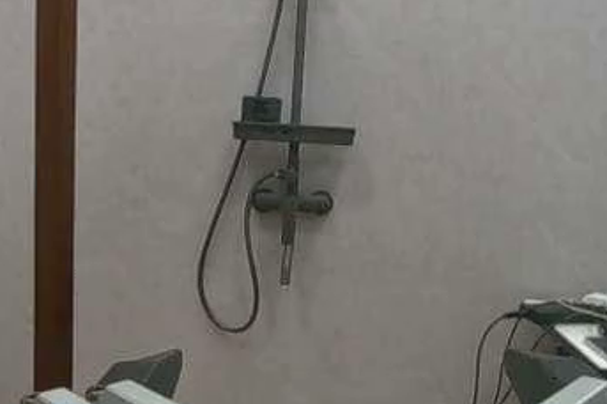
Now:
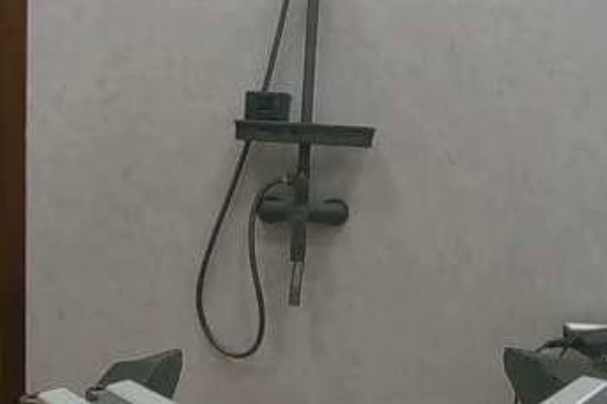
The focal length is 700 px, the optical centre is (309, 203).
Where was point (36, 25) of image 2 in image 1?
hidden
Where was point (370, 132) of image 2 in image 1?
[351, 132]
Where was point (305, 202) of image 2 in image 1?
[294, 194]
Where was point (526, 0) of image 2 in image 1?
[488, 16]
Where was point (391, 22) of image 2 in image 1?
[370, 35]
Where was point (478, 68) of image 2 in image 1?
[447, 75]
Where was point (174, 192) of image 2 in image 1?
[178, 185]
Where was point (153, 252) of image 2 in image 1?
[159, 239]
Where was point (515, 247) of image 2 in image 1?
[480, 233]
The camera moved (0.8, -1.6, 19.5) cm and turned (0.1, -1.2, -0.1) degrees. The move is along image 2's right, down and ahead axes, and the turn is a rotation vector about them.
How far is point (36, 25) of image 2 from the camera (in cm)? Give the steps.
In image 1: hidden, so can't triangulate
Depth: about 149.1 cm
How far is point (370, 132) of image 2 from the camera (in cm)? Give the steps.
In image 1: (351, 132)
Lens distortion: small
Corrected for the turn = (351, 132) rotated by (-0.1, 1.2, 0.1) degrees = (366, 133)
Shift in x = 366 - 370 = -4 px, too small to triangulate
Depth: about 139.5 cm
